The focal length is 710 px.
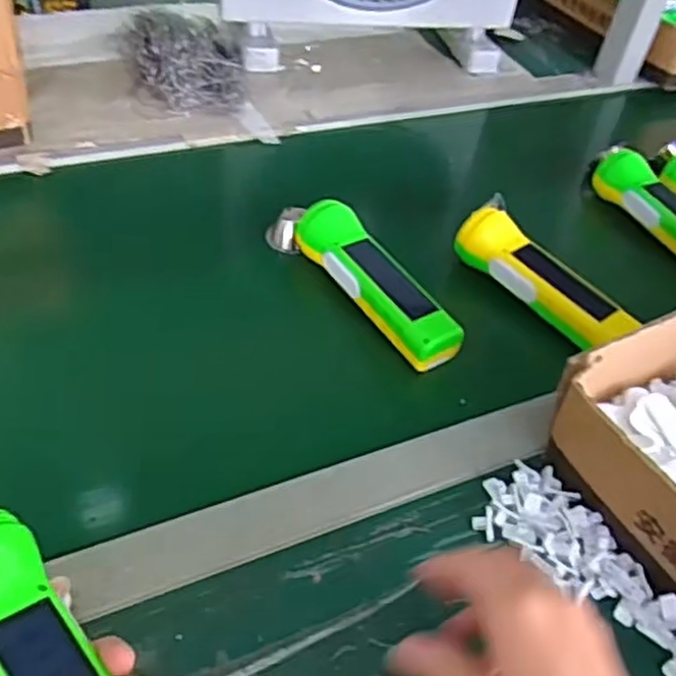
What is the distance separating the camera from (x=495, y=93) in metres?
0.904

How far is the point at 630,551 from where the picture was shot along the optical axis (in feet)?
1.397

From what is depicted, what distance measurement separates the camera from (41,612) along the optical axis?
0.294m

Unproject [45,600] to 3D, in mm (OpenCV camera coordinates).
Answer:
(-122, 110, 297)

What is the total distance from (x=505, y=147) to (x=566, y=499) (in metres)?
0.699

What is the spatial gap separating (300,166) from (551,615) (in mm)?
792

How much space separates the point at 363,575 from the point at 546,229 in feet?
2.553

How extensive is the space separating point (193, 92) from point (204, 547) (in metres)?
0.517

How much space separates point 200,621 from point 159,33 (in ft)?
2.130

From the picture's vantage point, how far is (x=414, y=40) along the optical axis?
0.965 meters

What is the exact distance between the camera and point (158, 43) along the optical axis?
30.57 inches

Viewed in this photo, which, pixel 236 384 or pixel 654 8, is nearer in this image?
pixel 654 8

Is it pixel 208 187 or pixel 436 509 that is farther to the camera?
pixel 208 187

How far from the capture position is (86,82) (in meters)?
0.758

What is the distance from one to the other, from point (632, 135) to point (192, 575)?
0.854 metres

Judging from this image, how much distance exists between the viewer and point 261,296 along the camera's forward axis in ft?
3.434

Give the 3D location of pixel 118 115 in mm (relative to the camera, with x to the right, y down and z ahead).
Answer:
(-224, -227, 726)

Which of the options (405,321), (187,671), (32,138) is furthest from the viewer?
(32,138)

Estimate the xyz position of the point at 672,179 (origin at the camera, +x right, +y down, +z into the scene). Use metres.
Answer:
(0.340, -0.161, 0.722)

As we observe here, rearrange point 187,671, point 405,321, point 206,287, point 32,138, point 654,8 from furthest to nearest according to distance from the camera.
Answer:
point 206,287
point 654,8
point 32,138
point 405,321
point 187,671

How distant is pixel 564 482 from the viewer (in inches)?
18.01

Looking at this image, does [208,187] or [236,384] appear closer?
[208,187]

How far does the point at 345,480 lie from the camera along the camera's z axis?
449 mm
